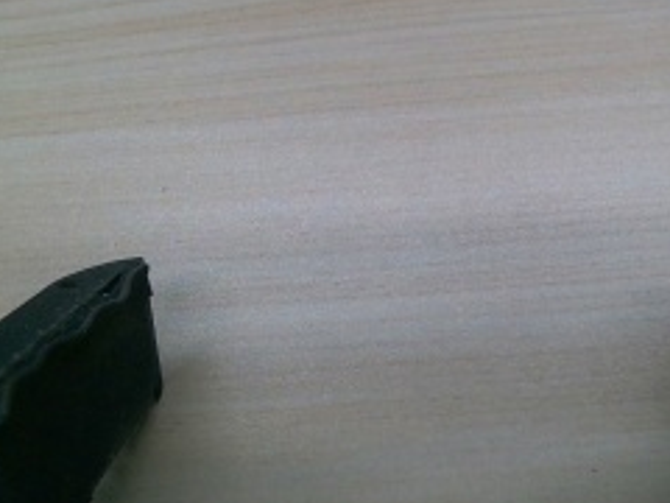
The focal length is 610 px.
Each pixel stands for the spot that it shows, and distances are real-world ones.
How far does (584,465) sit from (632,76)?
0.258 ft

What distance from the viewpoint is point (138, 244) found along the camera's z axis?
0.11 meters

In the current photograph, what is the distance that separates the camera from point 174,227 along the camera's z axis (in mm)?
112

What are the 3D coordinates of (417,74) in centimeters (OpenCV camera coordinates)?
(1.7, -3.6, 12.3)

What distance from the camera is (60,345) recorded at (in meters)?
0.07

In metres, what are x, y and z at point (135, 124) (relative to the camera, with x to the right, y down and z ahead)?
(-0.039, -0.025, 0.123)

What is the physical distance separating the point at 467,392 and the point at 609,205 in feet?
0.14

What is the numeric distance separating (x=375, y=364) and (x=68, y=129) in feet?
0.26

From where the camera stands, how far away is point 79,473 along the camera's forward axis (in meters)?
0.07

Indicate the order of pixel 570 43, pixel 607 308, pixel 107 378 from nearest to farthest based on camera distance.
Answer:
pixel 107 378 < pixel 607 308 < pixel 570 43

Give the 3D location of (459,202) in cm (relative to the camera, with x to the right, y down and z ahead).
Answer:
(2.3, -0.9, 10.9)

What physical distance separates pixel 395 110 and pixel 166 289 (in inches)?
2.16

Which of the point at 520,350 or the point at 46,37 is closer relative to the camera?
the point at 520,350

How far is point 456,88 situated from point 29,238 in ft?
0.28

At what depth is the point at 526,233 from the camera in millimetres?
105

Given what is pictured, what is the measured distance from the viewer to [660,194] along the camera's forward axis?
106 mm

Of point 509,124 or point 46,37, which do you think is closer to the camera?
point 509,124

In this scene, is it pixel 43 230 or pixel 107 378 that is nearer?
pixel 107 378

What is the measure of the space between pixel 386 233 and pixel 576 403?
4.2cm

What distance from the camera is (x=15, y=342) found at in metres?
0.07

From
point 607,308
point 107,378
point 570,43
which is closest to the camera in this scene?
point 107,378

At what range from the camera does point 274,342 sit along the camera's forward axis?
100 millimetres

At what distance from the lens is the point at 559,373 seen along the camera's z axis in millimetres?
93
